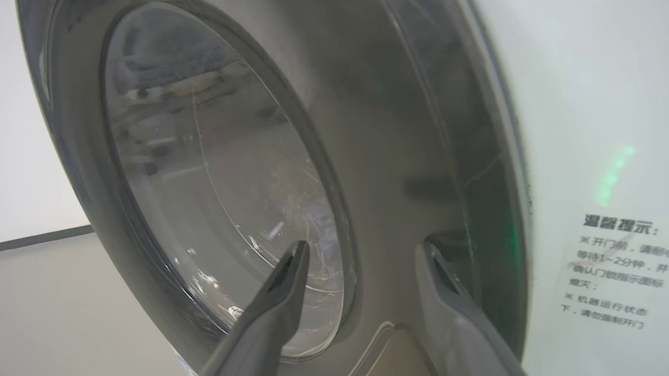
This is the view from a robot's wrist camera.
Not the pixel distance, the real one: how far is the spot at pixel x=128, y=375 from the spot at pixel x=74, y=353? (in millimetres) Roughly is fine. Return JSON. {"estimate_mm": 201}
Give an estimate of the distance between the spot at pixel x=612, y=110 and the spot at pixel x=632, y=176. (in millimetres) Roughly is fine. Return JSON. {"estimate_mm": 19}
Tell me the distance between the camera and the spot at pixel x=615, y=68. (in millimetres) Roughly is fine. Return JSON. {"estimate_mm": 70}
What's the camera depth reading for the spot at pixel x=126, y=361? (in millimetres) Roughly is fine. Return JSON. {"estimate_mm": 687}
The spot at pixel x=585, y=197 closer than the spot at pixel x=74, y=353? Return JSON. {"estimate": true}
What's the depth to the spot at pixel x=632, y=176? (in millimetres) Roughly is fine. Return JSON. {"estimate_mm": 74}
